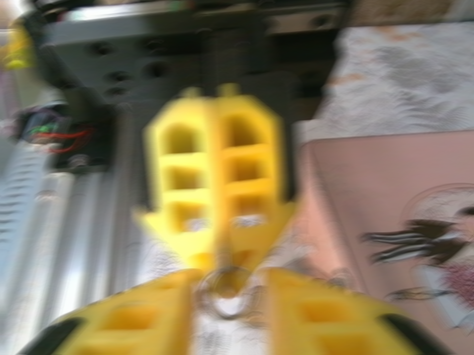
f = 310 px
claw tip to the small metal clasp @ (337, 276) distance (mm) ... 126
